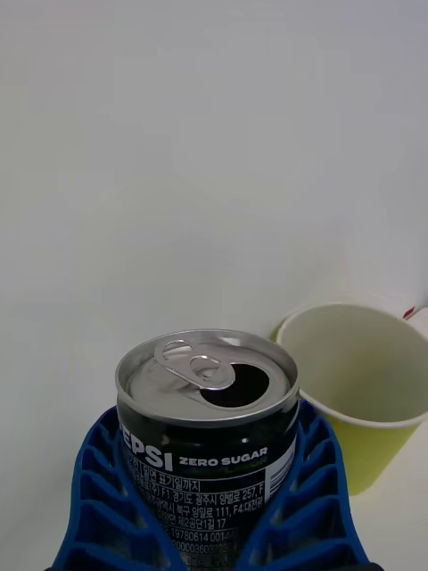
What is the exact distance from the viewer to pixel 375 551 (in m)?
0.466

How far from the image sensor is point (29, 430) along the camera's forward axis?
32.5 cm

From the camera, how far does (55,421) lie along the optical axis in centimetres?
33.9

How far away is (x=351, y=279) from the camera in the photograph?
57.6cm

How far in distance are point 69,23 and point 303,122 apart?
24.6cm

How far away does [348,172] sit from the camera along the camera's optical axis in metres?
0.455

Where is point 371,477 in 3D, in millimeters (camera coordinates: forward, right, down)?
(481, 220, 264)

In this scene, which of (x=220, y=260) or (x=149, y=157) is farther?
(x=220, y=260)

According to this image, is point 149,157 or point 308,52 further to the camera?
point 308,52

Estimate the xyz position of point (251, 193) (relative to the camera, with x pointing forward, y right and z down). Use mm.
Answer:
(370, 40, -99)

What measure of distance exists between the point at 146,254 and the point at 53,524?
34.4 centimetres

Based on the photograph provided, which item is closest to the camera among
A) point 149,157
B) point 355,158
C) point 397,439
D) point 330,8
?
point 149,157

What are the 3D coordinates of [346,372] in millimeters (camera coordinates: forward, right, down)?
(578, 221, 141)

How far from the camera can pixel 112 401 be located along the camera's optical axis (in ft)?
1.231

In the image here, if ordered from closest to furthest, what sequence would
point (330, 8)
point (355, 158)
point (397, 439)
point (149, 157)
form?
point (149, 157)
point (330, 8)
point (397, 439)
point (355, 158)

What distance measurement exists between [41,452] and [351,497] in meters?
0.444

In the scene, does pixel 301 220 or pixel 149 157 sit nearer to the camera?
pixel 149 157

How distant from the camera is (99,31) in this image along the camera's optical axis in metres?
0.231

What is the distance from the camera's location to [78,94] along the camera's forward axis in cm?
23.8

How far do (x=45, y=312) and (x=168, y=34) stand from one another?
0.234 m

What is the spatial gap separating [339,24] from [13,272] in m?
0.388

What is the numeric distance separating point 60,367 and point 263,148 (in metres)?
0.289

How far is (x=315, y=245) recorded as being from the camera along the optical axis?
0.476 meters
